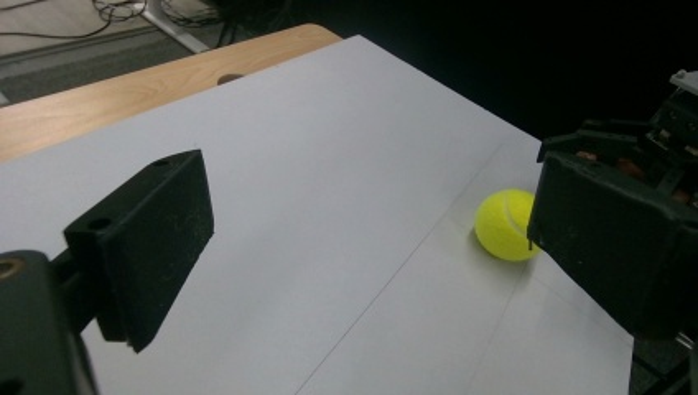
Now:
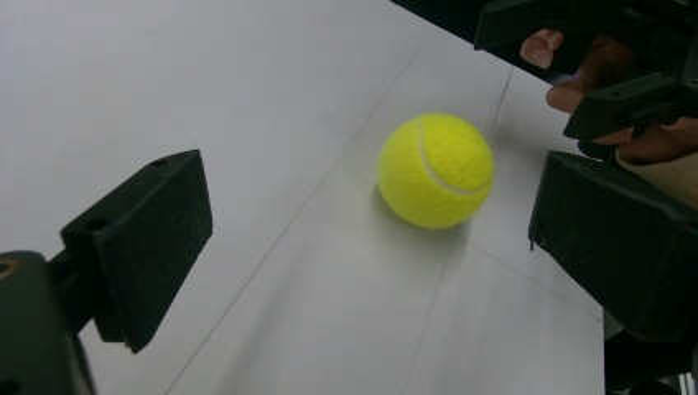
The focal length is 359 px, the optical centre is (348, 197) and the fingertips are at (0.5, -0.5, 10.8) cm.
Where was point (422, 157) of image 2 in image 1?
[506, 213]
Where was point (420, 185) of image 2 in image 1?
[504, 229]
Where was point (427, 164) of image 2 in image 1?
[509, 218]
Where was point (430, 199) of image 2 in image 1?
[509, 238]
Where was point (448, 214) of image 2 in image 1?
[520, 250]
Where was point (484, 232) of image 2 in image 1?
[543, 272]
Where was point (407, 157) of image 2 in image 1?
[496, 212]
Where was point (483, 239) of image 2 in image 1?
[542, 275]
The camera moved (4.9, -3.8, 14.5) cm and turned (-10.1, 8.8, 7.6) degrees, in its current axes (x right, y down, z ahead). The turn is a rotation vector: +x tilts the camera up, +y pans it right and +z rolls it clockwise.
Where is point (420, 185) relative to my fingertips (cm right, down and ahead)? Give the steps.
In image 1: (504, 229)
Lens distortion: small
Corrected for the turn = (504, 229) rotated by (10.1, -8.8, -7.6) degrees = (441, 149)
Parallax in y = 149 - 185 = -36 px
Pixels from centre = 149 - 197 = -48 px
Depth = (focal length * move down - pixels from centre * move ahead) / parallax = (359 * (-3.8) - (-48) * 14.5) / (-36) = (-1364.2 - (-696)) / (-36) = -668.2 / (-36) = 18.6 cm
Right of the camera = (x - centre x) * depth / focal length = (420 - 348) * 18.6 / 359 = 3.7 cm
Down from the camera = (y - centre y) * depth / focal length = (185 - 197) * 18.6 / 359 = -0.6 cm
Offset = (right, down, depth) - fingertips = (3.7, -0.6, 18.6) - (0.5, -0.5, 10.8) = (3.2, -0.1, 7.8) cm
Between the fingers? no
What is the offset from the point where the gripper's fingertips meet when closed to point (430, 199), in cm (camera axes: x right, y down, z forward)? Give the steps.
In image 1: (509, 238)
Lens distortion: small
Corrected for the turn = (509, 238) rotated by (10.1, -8.8, -7.6) degrees = (446, 157)
Parallax in y = 157 - 199 = -42 px
Pixels from centre = 157 - 197 = -40 px
Depth = (focal length * move down - pixels from centre * move ahead) / parallax = (359 * (-3.8) - (-40) * 14.5) / (-42) = (-1364.2 - (-580)) / (-42) = -784.2 / (-42) = 18.7 cm
Right of the camera = (x - centre x) * depth / focal length = (430 - 348) * 18.7 / 359 = 4.3 cm
Down from the camera = (y - centre y) * depth / focal length = (199 - 197) * 18.7 / 359 = 0.1 cm
Offset = (right, down, depth) - fingertips = (4.3, 0.1, 18.7) - (0.5, -0.5, 10.8) = (3.8, 0.6, 7.9) cm
Between the fingers? no
